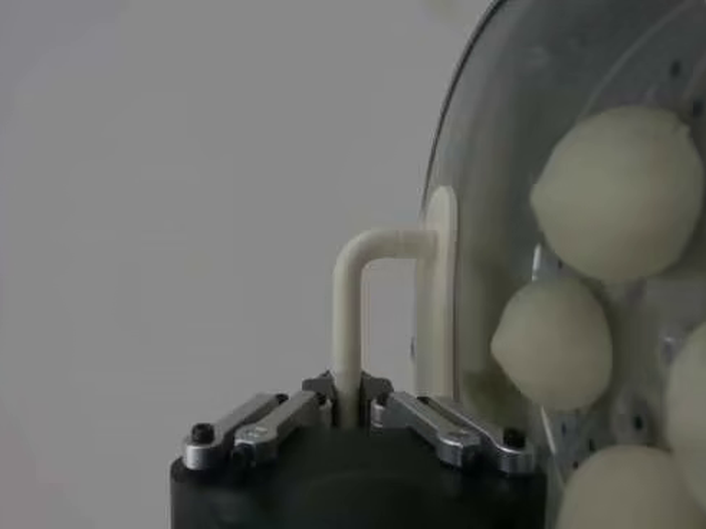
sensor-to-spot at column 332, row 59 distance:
57.1 cm.
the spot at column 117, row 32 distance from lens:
55.2 cm.
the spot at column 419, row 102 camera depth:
57.8 cm.
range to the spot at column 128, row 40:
55.2 cm.
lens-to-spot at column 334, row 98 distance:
57.0 cm.
